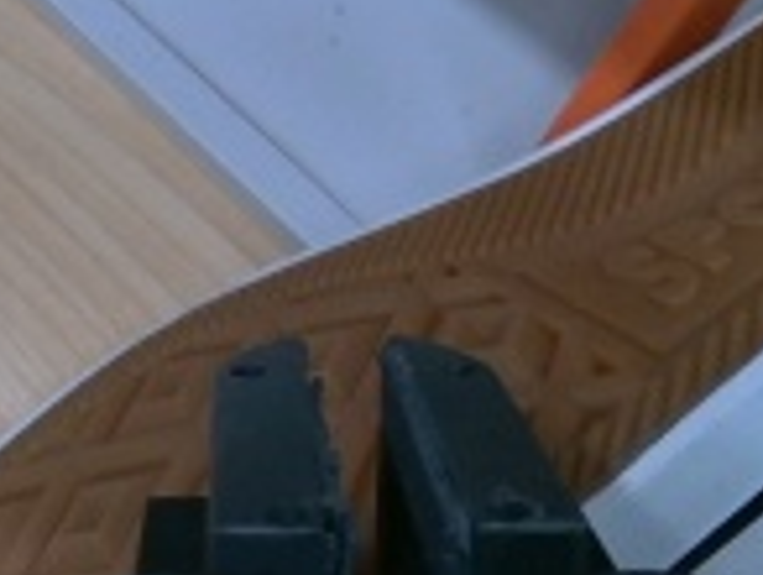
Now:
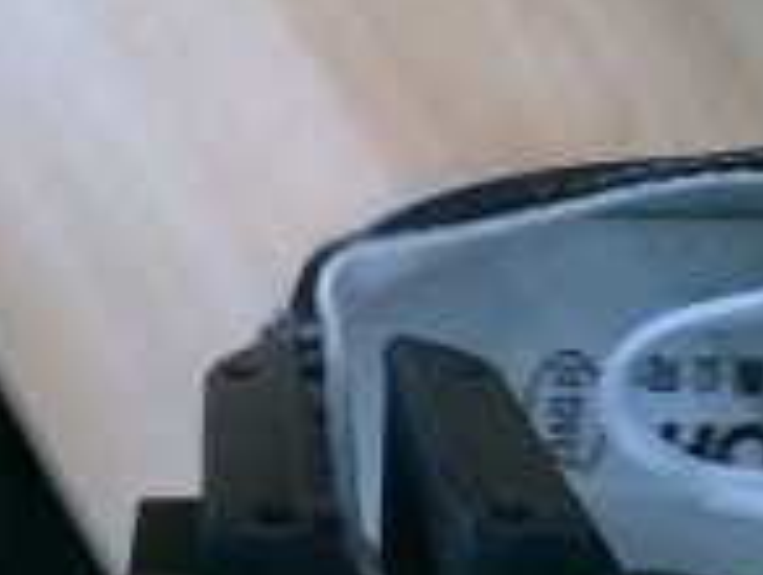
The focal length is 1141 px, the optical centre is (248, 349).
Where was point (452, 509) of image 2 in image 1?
on the gripper
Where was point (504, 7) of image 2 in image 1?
out of view
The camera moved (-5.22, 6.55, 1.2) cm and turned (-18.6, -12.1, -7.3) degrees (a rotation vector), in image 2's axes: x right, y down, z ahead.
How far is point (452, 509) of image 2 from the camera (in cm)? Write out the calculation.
Match in image 1: it moves with the camera, so can't triangulate
Depth by eye: about 7.8 cm
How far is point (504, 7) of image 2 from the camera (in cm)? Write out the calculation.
Match in image 1: out of view, so can't triangulate
Depth by eye: about 19.2 cm
